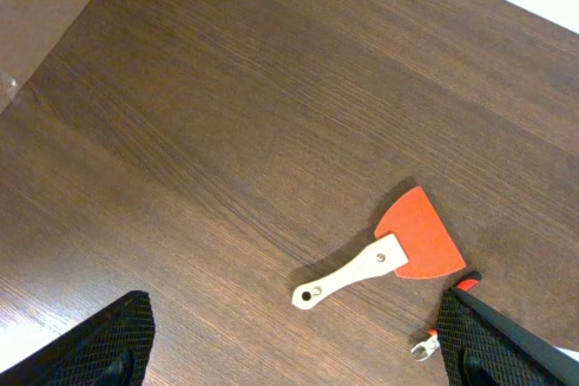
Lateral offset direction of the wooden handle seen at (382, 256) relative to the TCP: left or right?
right
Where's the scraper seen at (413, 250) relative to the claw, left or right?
right
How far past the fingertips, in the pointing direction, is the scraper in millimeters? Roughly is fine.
265 mm
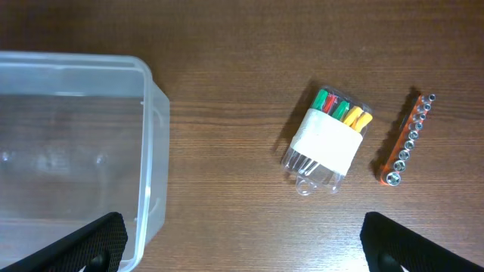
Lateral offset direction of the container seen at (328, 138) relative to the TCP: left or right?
right
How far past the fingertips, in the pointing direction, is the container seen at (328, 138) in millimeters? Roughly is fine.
179 mm
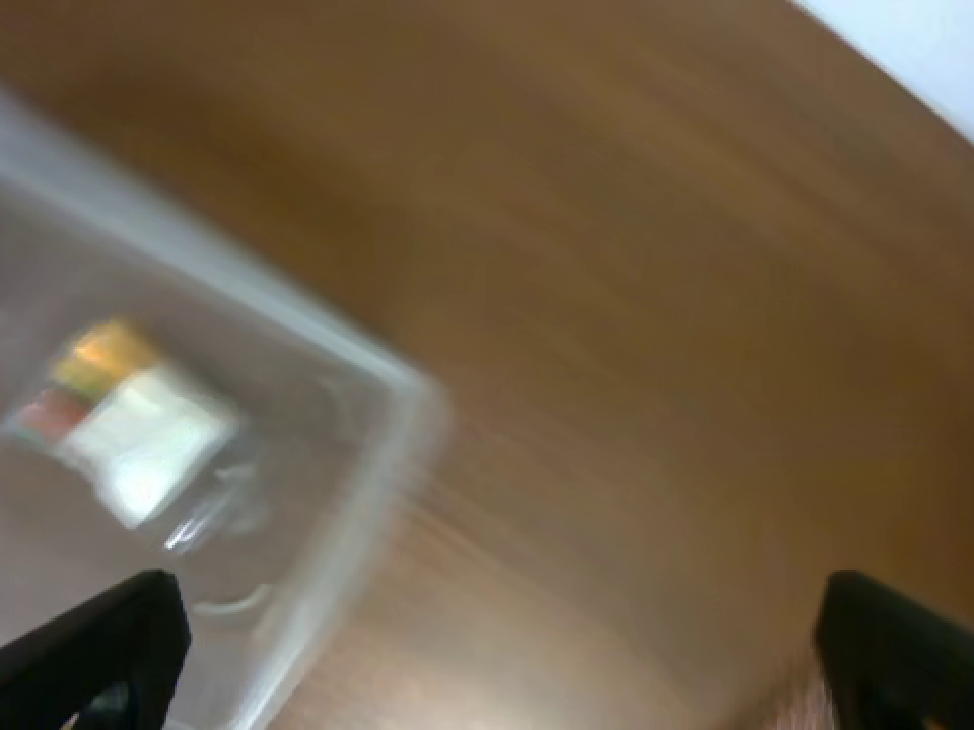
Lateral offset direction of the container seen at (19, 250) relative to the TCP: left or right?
left
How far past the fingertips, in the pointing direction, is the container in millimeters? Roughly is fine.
270 mm
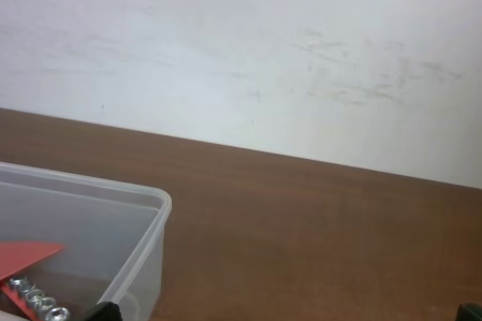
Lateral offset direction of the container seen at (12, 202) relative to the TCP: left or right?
left
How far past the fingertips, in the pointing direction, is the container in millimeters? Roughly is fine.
179 mm
